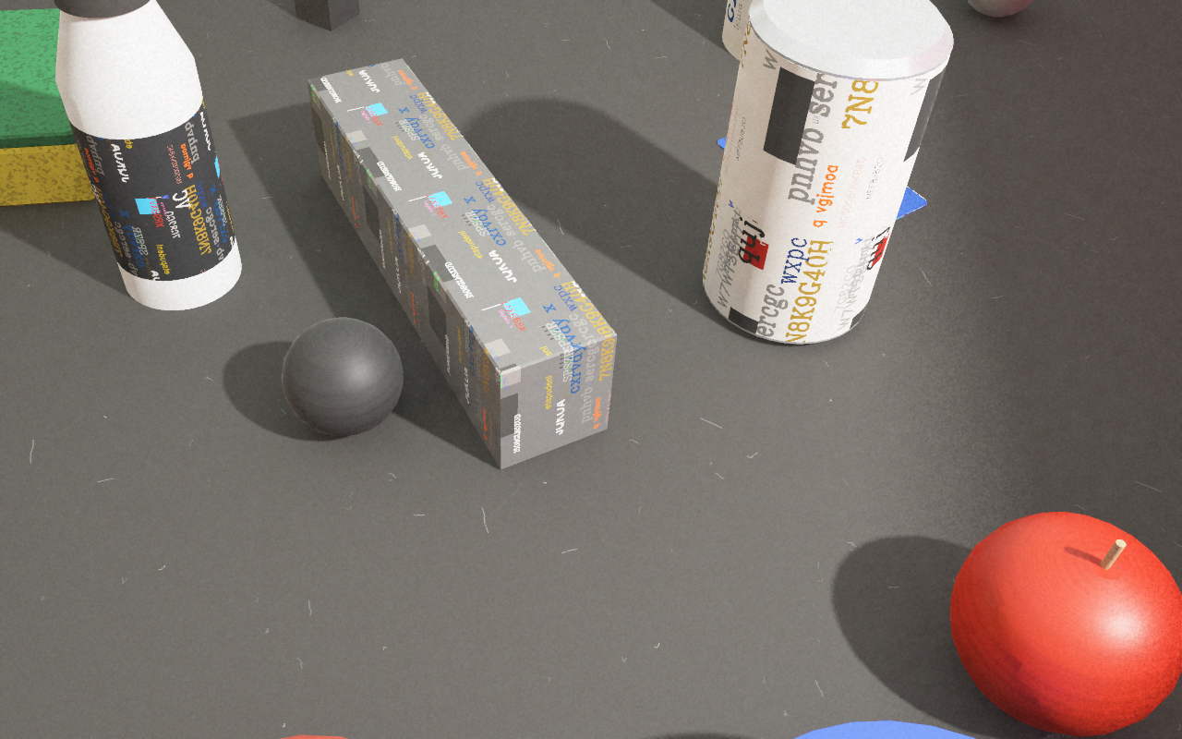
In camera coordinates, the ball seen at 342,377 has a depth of 13.5 inches.
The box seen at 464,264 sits 14.3 inches from the camera.
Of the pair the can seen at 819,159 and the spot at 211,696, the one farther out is the can seen at 819,159.
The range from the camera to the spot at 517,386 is 13.3 inches.
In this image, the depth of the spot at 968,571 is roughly 12.0 inches.
